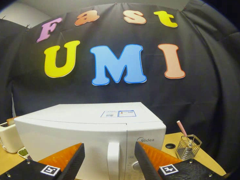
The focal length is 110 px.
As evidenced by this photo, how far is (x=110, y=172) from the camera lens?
0.459 ft

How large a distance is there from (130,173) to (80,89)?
579 mm

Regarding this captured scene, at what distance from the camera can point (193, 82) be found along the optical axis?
0.572m

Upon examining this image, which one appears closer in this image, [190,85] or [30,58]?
[190,85]

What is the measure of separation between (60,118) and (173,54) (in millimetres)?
732

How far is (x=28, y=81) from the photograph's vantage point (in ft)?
2.120

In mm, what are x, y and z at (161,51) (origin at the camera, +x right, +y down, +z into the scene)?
(275, -301, 621)

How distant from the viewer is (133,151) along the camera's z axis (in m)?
0.167

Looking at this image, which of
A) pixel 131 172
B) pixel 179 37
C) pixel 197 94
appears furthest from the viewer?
pixel 179 37

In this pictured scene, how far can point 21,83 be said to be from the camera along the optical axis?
643 millimetres

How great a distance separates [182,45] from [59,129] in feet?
2.829

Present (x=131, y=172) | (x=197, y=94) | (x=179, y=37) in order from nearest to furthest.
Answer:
(x=131, y=172), (x=197, y=94), (x=179, y=37)

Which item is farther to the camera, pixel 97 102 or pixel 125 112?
pixel 97 102

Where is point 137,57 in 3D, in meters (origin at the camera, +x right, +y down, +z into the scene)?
(0.106, -0.232, 0.625)

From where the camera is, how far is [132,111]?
0.924 ft

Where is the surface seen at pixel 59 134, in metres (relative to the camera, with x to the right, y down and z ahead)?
(-0.121, 0.099, 0.172)

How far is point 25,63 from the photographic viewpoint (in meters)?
0.657

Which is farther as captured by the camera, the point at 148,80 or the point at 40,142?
the point at 148,80

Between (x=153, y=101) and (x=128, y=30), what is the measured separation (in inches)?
22.82

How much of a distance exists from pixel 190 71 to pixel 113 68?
0.514 meters

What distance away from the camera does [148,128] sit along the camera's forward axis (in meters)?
0.165

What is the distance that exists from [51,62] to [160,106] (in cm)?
82.2

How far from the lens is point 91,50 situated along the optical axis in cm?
64.4
